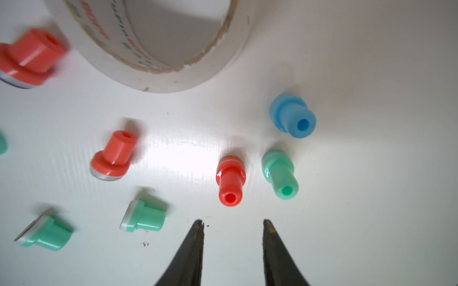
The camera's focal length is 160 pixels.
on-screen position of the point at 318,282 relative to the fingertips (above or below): below
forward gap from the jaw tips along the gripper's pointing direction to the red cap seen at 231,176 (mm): 39
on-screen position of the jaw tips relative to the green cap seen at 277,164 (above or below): below
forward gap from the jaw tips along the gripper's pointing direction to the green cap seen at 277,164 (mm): 48
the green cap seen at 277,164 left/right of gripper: right
